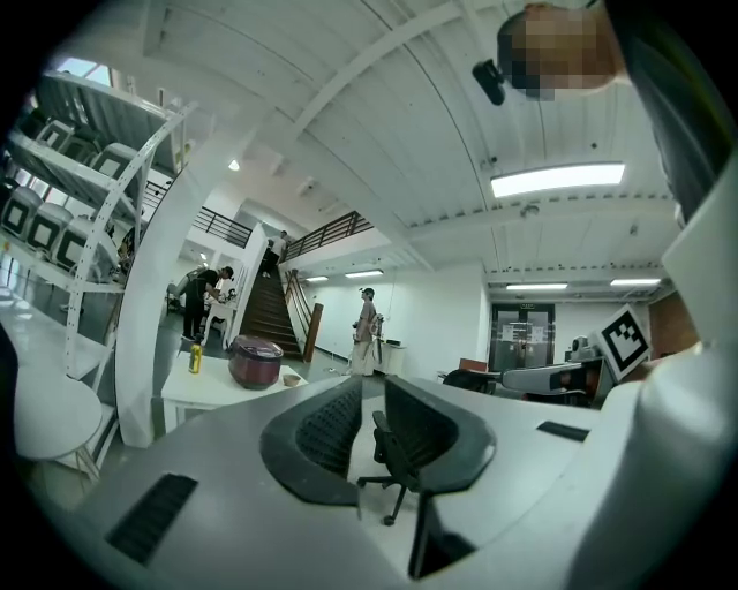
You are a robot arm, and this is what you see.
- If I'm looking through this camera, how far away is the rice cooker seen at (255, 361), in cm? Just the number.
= 68.4
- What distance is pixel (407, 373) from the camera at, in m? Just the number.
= 3.274
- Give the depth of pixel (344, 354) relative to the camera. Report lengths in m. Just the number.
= 4.527
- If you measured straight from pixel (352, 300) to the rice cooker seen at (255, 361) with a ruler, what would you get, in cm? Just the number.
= 428.3
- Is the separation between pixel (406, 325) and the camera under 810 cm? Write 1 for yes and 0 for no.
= 1
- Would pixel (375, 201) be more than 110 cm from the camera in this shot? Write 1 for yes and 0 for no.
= 1
